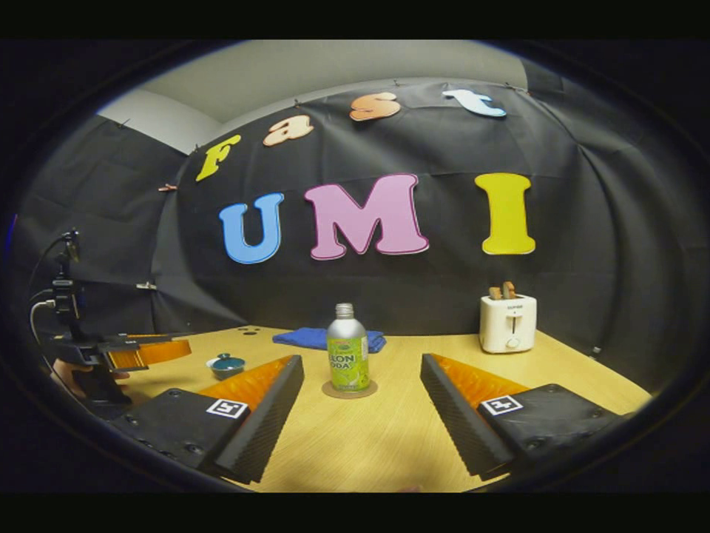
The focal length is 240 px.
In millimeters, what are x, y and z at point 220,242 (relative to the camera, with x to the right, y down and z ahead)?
(-586, -134, 953)

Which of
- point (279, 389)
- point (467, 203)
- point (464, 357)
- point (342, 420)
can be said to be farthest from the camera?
point (467, 203)

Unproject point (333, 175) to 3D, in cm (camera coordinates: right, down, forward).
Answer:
(-7.1, -36.7, 80.3)

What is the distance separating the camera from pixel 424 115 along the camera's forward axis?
2.339 feet

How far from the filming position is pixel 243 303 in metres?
0.907

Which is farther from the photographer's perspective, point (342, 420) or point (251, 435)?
point (342, 420)

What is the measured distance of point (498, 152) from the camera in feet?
2.089

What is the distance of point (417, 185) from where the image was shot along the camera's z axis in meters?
0.719

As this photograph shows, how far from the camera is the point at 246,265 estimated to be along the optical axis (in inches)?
35.72

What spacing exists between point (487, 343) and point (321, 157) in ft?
2.826

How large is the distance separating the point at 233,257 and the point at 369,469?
38.15 inches

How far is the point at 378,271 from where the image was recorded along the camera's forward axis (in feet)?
2.475

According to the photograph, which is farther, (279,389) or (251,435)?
(279,389)

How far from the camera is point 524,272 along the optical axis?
61.6 centimetres

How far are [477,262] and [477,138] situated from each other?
501mm

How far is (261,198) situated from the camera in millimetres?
892

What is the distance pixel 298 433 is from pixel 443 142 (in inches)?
36.88

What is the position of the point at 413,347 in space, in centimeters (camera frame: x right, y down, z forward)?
(16.0, 24.2, 60.5)

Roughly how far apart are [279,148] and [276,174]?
0.493ft

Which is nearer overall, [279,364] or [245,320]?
[279,364]

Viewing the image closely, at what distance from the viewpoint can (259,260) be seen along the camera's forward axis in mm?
888

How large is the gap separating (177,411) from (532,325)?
0.633m

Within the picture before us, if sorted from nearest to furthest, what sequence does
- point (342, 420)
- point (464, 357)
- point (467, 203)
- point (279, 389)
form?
point (279, 389), point (342, 420), point (464, 357), point (467, 203)
